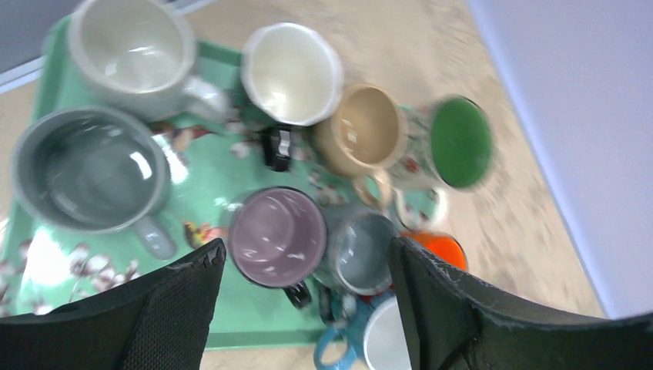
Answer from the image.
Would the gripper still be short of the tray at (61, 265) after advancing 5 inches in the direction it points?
no

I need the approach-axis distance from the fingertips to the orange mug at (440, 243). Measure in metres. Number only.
0.126

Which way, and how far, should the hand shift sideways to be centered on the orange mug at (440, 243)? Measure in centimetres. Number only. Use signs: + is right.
13.2

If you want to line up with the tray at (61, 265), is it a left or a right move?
left

